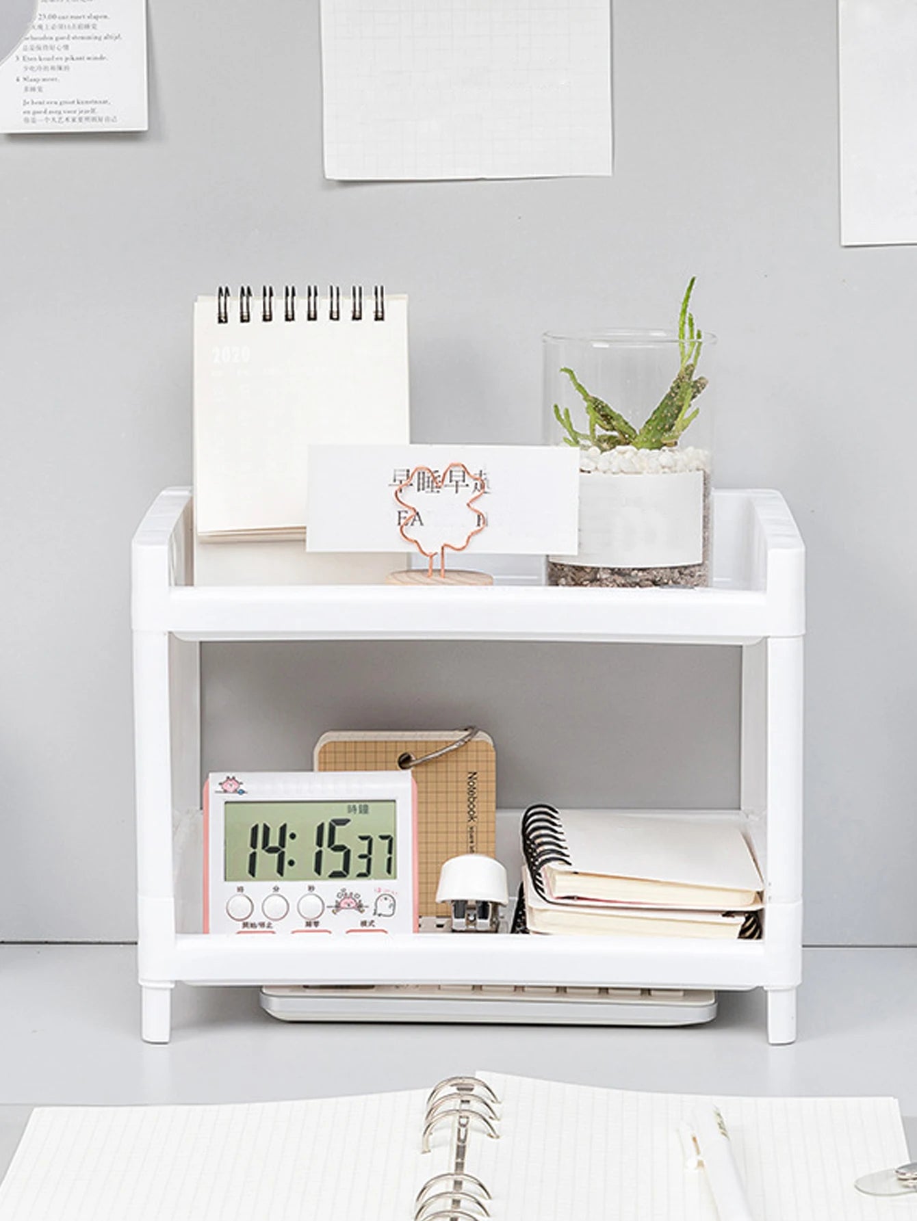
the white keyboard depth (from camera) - 4.2 ft.
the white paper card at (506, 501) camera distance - 4.2 ft.
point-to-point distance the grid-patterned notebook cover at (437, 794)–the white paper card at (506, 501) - 0.7 ft.
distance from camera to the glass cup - 4.2 ft.
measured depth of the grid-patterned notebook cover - 4.5 ft.
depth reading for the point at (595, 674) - 4.7 ft.
